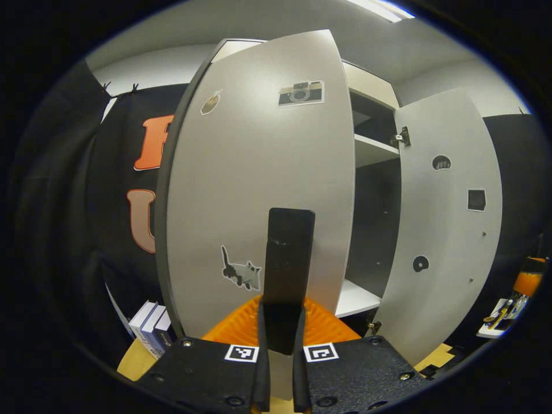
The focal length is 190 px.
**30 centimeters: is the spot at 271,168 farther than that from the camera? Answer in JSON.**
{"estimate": false}

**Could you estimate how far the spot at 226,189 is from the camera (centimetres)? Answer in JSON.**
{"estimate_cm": 17.6}

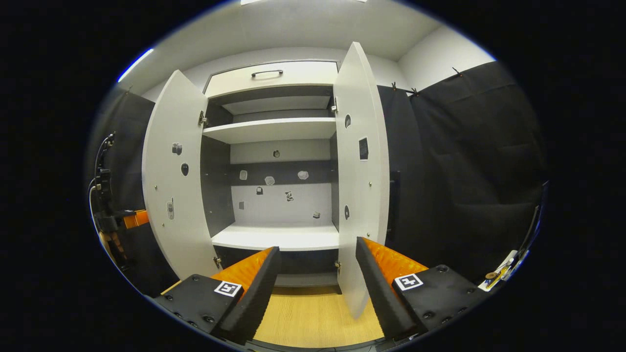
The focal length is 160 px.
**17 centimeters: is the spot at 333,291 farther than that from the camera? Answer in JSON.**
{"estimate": true}

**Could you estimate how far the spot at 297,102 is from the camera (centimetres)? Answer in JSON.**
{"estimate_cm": 31.6}

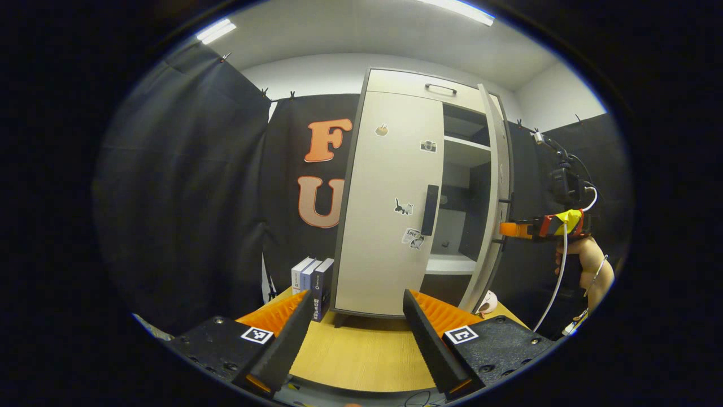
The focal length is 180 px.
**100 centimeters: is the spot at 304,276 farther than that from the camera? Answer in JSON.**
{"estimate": false}

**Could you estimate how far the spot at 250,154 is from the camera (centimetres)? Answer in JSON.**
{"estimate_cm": 93.0}

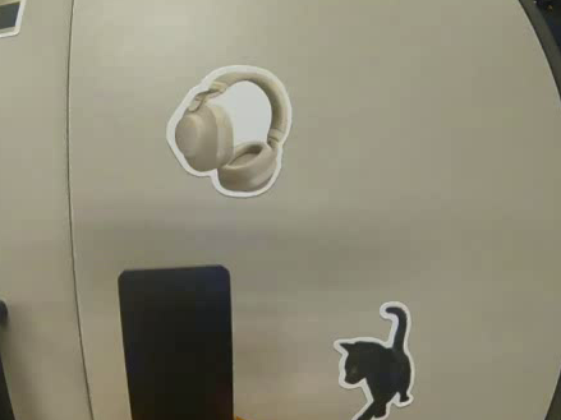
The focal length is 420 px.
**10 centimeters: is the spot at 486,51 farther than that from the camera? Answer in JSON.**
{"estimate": true}

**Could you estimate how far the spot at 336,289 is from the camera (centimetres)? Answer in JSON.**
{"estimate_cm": 16.0}

